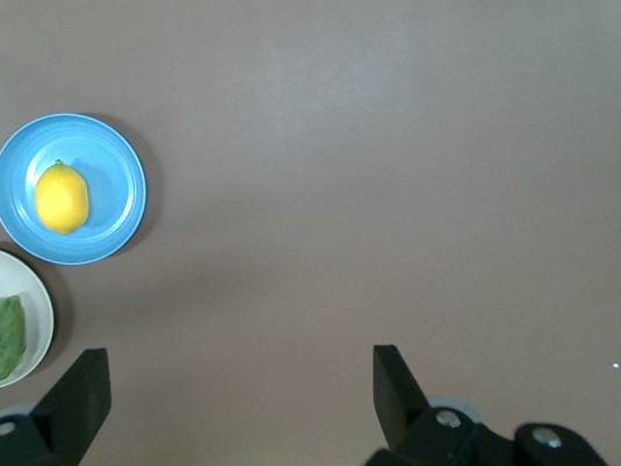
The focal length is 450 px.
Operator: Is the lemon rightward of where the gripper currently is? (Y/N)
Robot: N
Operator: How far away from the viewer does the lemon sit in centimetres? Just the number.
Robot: 54
